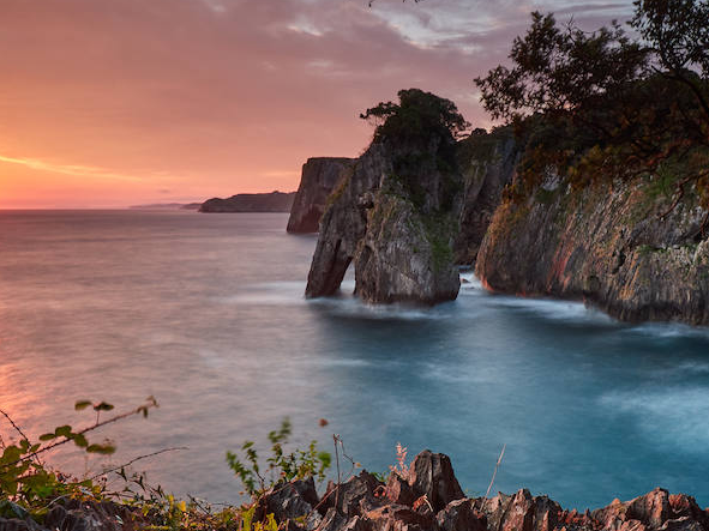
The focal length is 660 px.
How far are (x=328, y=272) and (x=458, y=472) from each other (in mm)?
29212

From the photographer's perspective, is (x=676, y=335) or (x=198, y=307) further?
(x=198, y=307)

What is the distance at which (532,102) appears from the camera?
24.8ft

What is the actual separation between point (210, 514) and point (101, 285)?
185ft

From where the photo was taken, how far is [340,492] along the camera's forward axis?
549 centimetres

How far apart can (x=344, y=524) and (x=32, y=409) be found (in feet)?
84.6

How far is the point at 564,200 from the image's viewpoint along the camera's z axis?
39.0 meters

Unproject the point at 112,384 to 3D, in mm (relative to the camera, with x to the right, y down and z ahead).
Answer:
(-9897, 5149, 29252)

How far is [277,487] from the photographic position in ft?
19.0

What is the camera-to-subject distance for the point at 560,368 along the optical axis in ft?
92.1

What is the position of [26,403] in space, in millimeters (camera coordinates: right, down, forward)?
(-12351, 5487, 27295)

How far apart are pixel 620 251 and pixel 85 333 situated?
29.6 meters

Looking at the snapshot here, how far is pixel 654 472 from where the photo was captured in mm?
17886

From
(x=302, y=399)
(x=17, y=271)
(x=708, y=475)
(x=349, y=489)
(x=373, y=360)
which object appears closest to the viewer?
(x=349, y=489)

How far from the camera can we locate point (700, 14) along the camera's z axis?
660cm

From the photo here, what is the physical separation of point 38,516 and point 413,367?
2624cm

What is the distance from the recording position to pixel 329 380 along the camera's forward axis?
28.2m

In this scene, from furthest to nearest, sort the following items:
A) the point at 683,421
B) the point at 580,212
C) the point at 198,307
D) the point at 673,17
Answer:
the point at 198,307, the point at 580,212, the point at 683,421, the point at 673,17

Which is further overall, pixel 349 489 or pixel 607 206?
pixel 607 206

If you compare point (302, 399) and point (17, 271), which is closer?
point (302, 399)

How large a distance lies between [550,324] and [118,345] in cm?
2287

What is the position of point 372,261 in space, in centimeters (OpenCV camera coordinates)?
(145, -7, 4180)

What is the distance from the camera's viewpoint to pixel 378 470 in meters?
18.8
